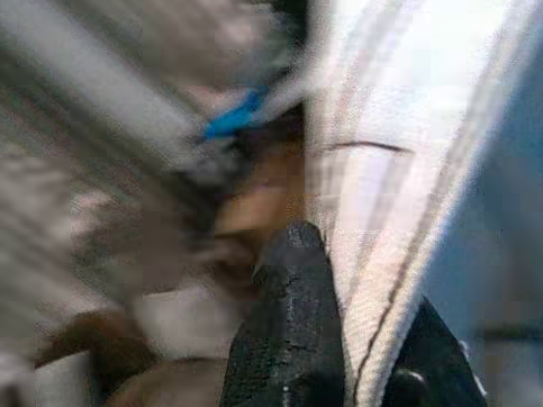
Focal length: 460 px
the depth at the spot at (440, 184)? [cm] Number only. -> 7
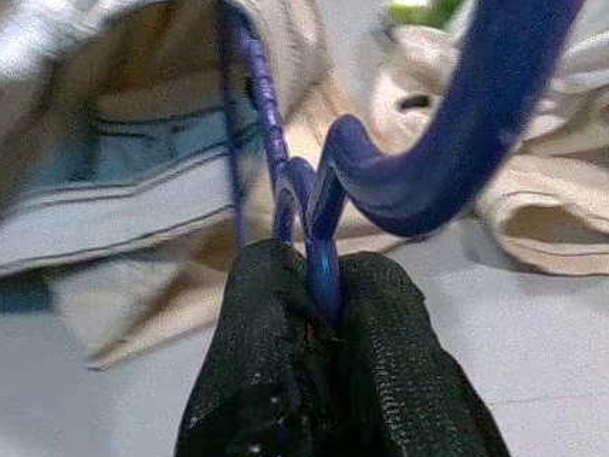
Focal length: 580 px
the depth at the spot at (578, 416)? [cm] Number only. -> 21
